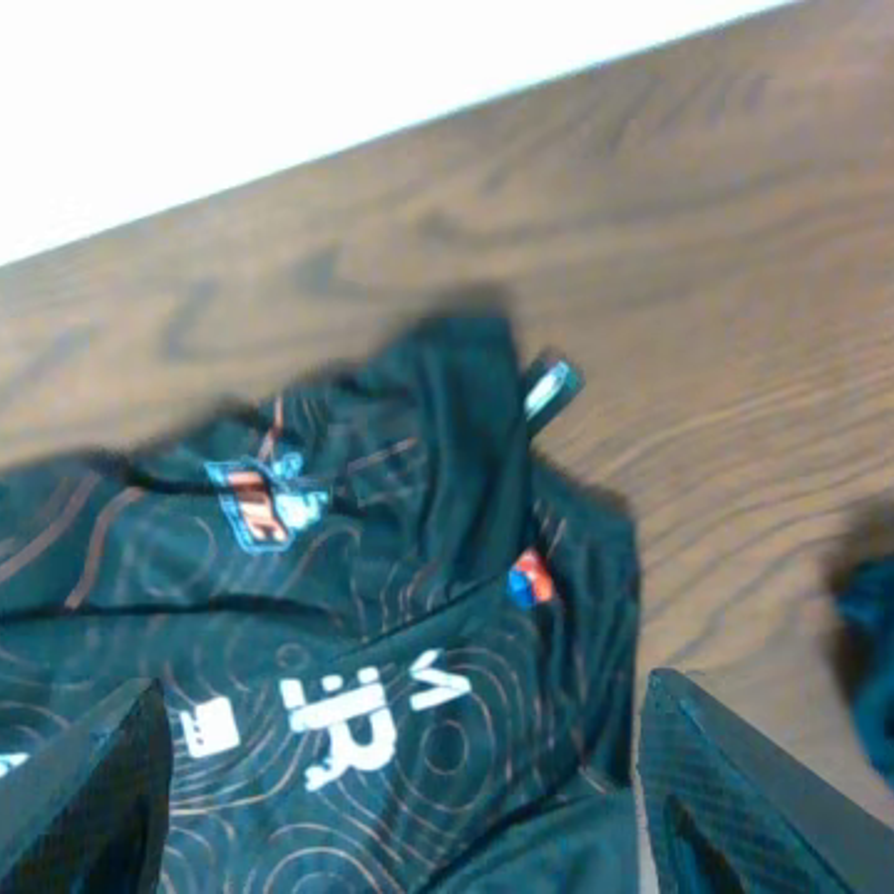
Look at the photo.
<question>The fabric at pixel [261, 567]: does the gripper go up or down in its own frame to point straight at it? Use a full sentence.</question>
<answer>In the tool frame, pointing straight at the fabric at pixel [261, 567] requires the gripper to move down.</answer>
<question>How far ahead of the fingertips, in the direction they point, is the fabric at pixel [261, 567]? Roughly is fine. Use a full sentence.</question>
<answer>The fabric at pixel [261, 567] lies ahead of the gripper tips, along the gripper axis, by 301 mm.</answer>
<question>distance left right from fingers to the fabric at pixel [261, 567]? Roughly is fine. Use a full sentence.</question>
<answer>In the left-right direction, the fabric at pixel [261, 567] is displaced from the claw by 77 mm to the left.</answer>
